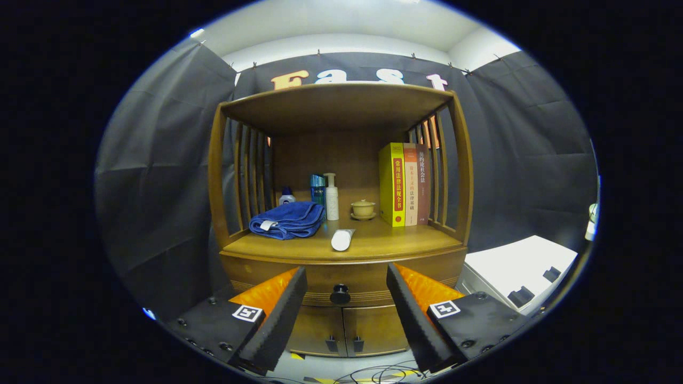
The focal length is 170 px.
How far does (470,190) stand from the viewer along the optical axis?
0.946 feet

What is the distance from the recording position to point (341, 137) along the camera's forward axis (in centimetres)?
65.1

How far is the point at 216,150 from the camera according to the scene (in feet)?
0.99

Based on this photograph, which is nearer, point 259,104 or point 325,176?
point 259,104

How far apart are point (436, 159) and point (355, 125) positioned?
31.1 centimetres

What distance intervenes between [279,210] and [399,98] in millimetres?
473

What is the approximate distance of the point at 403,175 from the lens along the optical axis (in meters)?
0.49

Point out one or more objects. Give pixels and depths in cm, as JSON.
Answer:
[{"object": "drawer", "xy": [341, 280], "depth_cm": 29.9}, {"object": "countertop", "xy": [373, 242], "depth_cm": 37.8}]

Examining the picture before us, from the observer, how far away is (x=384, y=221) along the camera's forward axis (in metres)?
0.57

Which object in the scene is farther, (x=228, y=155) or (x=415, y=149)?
(x=228, y=155)

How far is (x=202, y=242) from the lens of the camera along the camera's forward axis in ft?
2.18

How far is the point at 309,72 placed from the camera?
38.46 inches

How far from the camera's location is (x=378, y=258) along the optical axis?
0.31 metres

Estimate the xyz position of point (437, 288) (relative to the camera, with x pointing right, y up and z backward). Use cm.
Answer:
(6.2, -6.9, -9.2)

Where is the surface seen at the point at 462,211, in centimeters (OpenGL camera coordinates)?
(25.0, -3.0, -31.3)

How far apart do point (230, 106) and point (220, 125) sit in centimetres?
6.5

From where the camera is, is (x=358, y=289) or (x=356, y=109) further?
(x=356, y=109)

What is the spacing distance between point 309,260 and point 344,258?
2.64 inches
